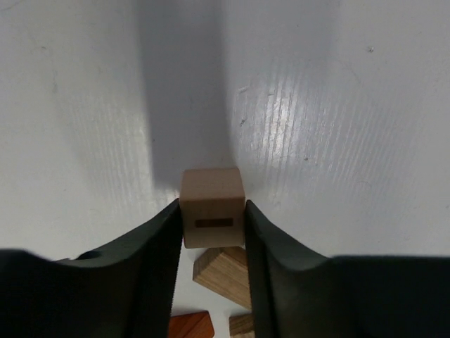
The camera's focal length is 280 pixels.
Does the light tan cuboid block seen at (211, 195) measure wider than 40 mm across? (yes/no)
No.
What's the camera depth reading for the light tan cuboid block seen at (211, 195) in millimetres? Number only.
126
